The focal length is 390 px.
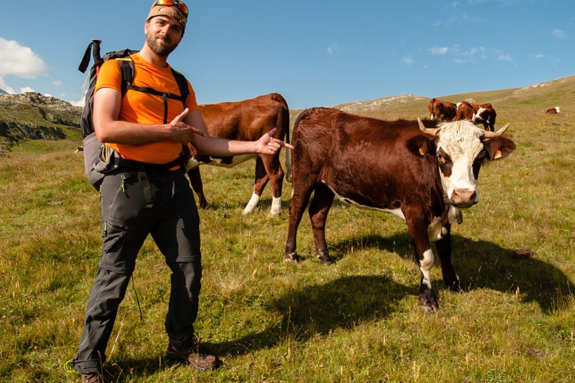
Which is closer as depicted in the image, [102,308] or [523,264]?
[102,308]

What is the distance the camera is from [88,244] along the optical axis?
693 centimetres

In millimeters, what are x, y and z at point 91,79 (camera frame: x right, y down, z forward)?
(-1894, -1083, 3559)

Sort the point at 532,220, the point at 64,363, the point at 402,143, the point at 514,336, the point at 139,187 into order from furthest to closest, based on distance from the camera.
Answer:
the point at 532,220 → the point at 402,143 → the point at 514,336 → the point at 64,363 → the point at 139,187

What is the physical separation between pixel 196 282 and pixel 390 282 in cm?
344

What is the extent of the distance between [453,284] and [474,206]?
4910mm

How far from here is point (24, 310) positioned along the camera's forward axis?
4.95 meters

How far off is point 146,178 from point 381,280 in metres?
4.27

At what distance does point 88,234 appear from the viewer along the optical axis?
7.26 metres

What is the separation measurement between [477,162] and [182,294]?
4.04 metres

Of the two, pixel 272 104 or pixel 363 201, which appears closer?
pixel 363 201

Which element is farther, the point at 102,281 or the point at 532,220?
the point at 532,220

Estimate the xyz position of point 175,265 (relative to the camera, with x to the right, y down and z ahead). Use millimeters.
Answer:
(-1134, 735, 3869)

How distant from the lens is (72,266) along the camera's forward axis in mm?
6206

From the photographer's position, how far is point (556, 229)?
27.1ft

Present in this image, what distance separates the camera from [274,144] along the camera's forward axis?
12.0ft

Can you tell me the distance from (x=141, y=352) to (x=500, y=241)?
22.3 ft

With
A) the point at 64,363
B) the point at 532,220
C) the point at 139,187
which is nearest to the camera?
the point at 139,187

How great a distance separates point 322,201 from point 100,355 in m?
4.71

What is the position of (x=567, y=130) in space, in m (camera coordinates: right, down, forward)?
(15.89, -3.55, 22.63)

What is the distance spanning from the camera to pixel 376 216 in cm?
916

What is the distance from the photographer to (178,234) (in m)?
3.82

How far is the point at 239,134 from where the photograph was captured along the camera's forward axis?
32.4ft
